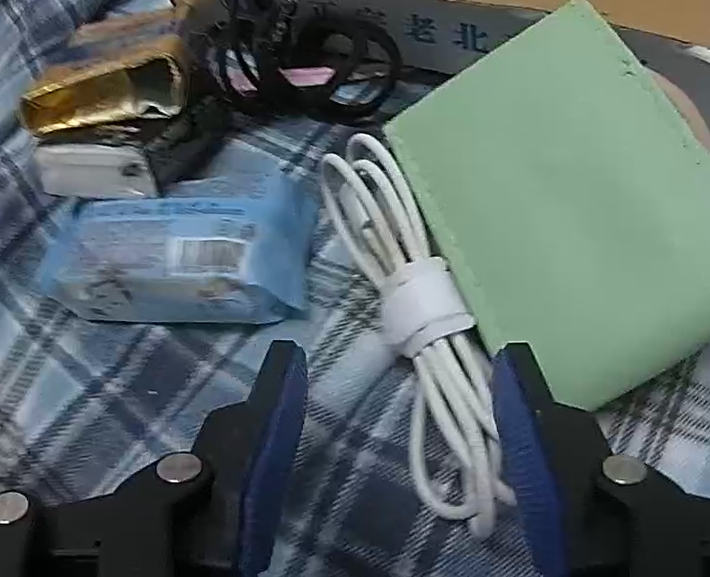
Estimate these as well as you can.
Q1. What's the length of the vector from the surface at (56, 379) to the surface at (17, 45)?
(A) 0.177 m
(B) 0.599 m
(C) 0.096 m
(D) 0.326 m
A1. (A)

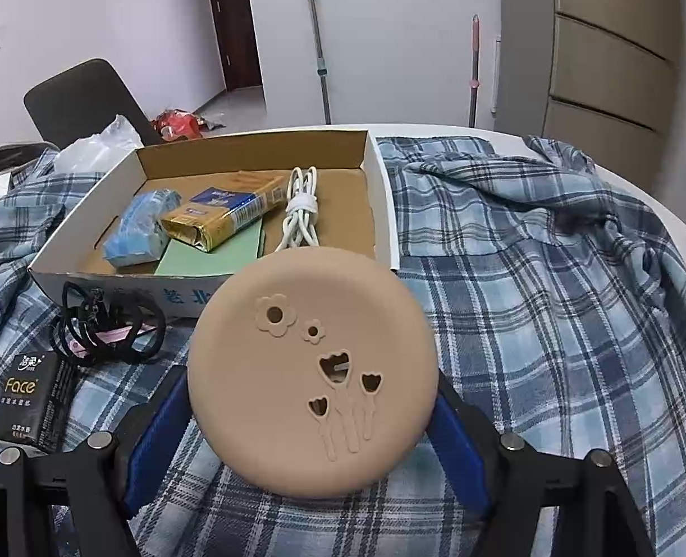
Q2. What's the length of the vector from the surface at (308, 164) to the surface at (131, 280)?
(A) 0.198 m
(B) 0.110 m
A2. (A)

